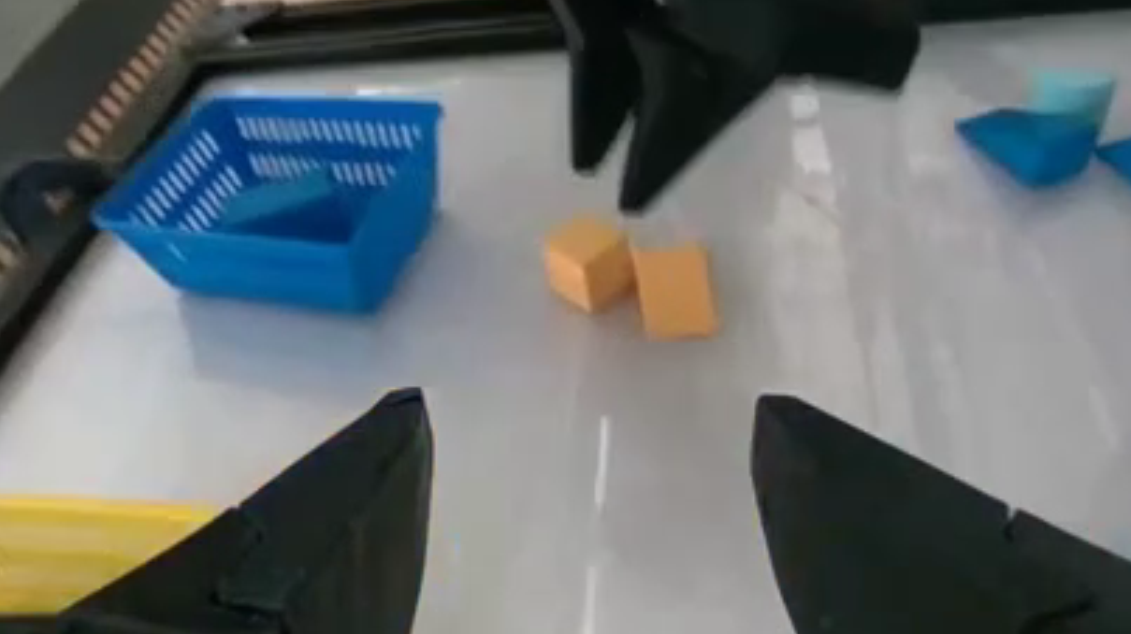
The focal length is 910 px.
[request] To decrease the gap between the pale teal block near [1070, 93] and the orange block near [590, 267] by moving only the pale teal block near [1070, 93], do I sweep it right or left in the image?
[1] left [2] right
[reply] [1] left
[request] Which half of the photo, right or left, would you crop off to keep the pale teal block near [1070, 93]?
[1] right [2] left
[reply] [2] left
